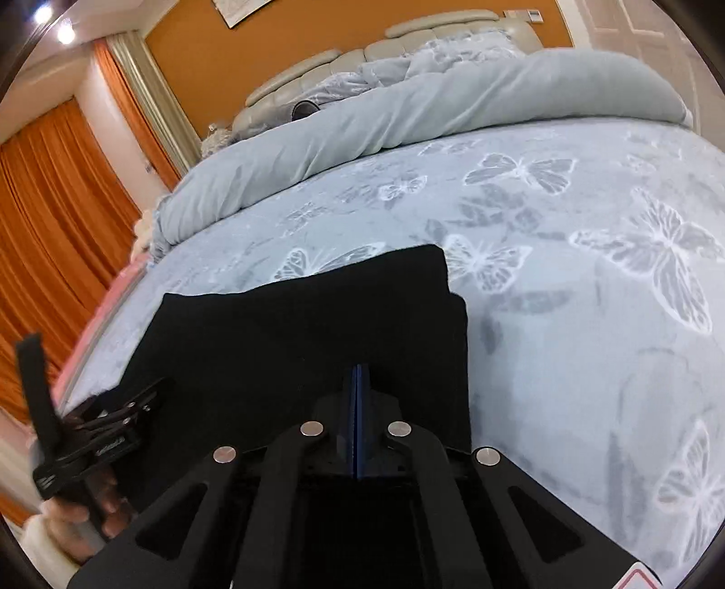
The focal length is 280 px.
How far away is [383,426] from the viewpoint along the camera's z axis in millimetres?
85

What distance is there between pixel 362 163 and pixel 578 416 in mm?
544

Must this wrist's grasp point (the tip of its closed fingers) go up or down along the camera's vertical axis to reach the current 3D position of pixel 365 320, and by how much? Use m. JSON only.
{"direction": "up", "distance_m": 0.027}

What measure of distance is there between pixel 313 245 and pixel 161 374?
0.213 meters

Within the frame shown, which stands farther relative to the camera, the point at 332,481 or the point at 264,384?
the point at 264,384

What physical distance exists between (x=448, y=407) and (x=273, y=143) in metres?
0.753

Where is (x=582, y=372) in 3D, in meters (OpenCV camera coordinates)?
(0.105, 0.032, 0.102)

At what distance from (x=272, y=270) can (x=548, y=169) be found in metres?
0.342

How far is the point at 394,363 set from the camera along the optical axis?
0.463ft

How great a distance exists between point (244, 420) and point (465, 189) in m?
0.291

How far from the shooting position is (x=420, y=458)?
0.066 meters

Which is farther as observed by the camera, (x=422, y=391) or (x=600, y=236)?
(x=600, y=236)

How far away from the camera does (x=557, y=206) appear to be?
0.191m

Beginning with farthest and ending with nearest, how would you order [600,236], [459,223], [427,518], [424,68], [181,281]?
1. [424,68]
2. [181,281]
3. [459,223]
4. [600,236]
5. [427,518]

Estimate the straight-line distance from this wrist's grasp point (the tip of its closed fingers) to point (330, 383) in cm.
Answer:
2.9

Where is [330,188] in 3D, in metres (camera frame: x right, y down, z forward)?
(-0.060, -0.204, 0.462)

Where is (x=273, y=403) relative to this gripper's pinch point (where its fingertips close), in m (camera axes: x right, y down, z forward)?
(-0.055, 0.022, 0.024)

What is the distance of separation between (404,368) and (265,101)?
1764 millimetres

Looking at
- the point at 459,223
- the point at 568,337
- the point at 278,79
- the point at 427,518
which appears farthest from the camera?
the point at 278,79

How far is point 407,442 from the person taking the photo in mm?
73

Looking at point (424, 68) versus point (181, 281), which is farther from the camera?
point (424, 68)

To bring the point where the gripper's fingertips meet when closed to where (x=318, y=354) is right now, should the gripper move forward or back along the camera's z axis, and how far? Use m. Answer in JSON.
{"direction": "forward", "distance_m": 0.036}

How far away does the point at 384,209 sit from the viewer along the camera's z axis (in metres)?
0.308

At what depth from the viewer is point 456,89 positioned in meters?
0.401

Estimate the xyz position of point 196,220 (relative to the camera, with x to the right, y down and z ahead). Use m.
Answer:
(-0.555, -0.279, 0.781)

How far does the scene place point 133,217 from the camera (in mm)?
1740

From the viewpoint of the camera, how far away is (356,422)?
0.086m
